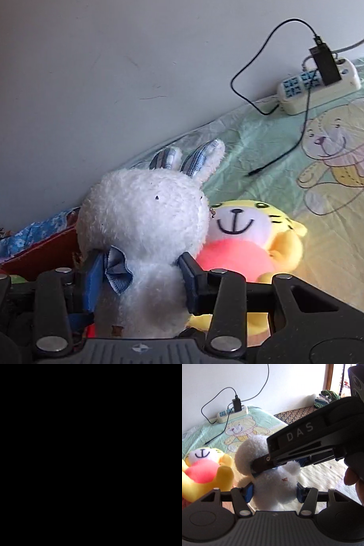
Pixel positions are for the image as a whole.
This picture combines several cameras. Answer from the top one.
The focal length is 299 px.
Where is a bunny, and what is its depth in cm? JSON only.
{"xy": [143, 217], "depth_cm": 12.3}
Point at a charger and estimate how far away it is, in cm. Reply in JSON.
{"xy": [326, 64], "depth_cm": 39.0}
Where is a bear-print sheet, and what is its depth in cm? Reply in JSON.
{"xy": [351, 166], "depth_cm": 32.1}
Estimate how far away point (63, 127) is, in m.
0.745
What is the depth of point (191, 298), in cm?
10.3
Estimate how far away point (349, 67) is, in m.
0.400
